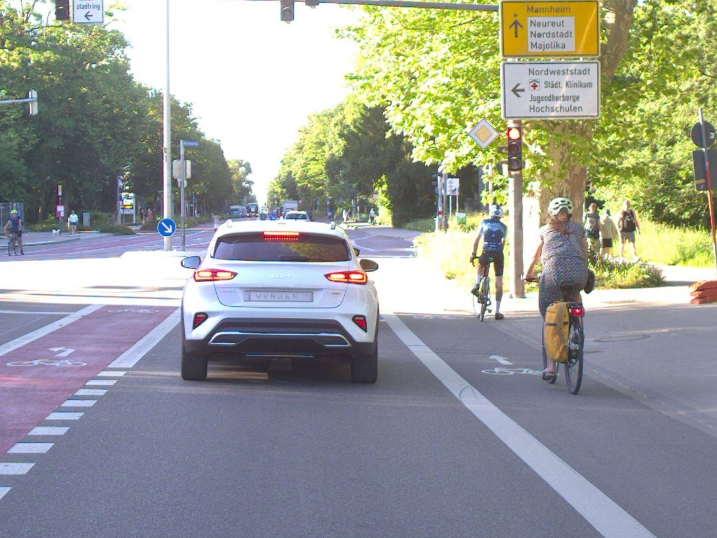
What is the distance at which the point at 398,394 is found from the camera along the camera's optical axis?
16.8 metres

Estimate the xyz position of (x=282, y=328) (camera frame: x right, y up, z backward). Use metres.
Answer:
(-0.67, -0.52, -16.86)

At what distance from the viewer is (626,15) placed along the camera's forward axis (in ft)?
124

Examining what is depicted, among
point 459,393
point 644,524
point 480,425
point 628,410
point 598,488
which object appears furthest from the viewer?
point 459,393

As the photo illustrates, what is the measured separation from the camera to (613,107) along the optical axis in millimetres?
35235

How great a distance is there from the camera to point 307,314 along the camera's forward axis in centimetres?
1690

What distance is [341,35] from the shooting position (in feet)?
128

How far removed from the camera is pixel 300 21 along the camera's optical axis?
3505cm

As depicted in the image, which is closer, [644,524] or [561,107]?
[644,524]

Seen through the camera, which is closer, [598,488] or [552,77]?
[598,488]

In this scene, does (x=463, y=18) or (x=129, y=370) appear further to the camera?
(x=463, y=18)

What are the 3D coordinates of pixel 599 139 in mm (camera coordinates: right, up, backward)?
(4828, 2569, -38559)

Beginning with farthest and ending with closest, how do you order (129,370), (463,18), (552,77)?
(463,18), (552,77), (129,370)

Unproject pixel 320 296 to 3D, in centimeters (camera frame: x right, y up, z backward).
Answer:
(-33, -24, -1697)

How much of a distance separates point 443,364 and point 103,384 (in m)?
4.53

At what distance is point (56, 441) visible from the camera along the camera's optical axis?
12.8 meters

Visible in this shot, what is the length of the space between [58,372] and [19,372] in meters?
0.37

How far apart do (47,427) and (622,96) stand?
2557 centimetres

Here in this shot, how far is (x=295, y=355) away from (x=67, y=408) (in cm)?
286

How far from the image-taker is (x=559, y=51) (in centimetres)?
3504

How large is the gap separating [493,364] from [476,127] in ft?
65.9

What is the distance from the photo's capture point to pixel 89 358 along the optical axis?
19.9 m

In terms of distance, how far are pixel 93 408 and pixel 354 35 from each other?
24.8 metres
